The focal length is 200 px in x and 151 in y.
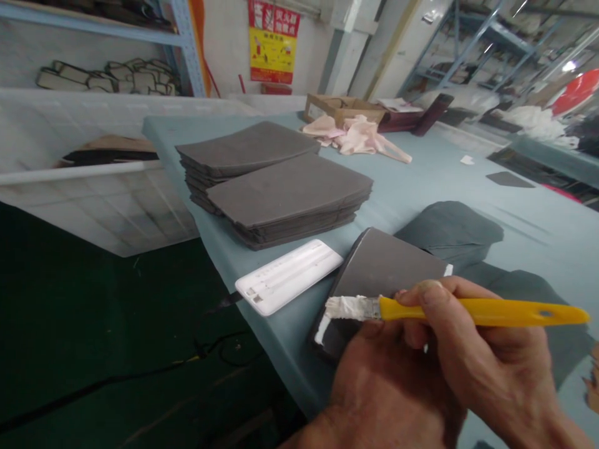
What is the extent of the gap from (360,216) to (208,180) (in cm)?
28.9

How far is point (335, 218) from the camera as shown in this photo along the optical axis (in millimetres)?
338

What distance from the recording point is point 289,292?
243 millimetres

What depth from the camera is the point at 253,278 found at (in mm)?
247

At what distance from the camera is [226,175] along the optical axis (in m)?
0.275

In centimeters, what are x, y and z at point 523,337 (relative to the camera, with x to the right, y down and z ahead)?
(13.1, 8.8, 10.5)

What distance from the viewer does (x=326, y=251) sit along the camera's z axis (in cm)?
29.4

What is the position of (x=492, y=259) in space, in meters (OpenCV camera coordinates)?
(0.399, 0.098, 0.380)

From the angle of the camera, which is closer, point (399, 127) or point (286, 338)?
point (286, 338)

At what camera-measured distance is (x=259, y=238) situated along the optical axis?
28.7 cm

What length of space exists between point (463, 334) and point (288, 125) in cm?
96.7

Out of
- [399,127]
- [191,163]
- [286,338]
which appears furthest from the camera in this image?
[399,127]

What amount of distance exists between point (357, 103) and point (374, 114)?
162 mm

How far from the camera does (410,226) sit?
1.118 feet

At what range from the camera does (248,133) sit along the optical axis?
34.3 cm

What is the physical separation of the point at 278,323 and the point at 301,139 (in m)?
0.396

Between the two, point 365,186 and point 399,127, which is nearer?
point 365,186

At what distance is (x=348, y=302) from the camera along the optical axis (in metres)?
0.184

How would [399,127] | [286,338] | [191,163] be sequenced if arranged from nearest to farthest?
1. [286,338]
2. [191,163]
3. [399,127]

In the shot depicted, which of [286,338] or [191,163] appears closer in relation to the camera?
[286,338]

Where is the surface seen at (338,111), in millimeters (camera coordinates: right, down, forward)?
(134, -510, 675)

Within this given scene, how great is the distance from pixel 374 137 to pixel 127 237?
110.7 centimetres

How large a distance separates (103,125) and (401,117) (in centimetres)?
135.6
